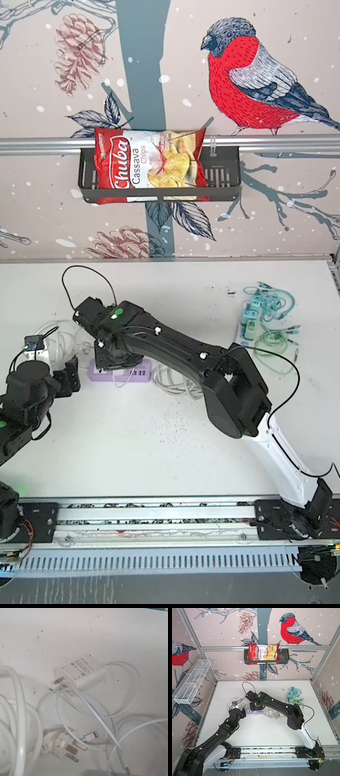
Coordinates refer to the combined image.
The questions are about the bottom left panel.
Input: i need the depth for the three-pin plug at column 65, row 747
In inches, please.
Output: 8.7
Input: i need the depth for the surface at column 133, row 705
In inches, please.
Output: 12.2
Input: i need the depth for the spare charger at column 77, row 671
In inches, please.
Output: 11.3
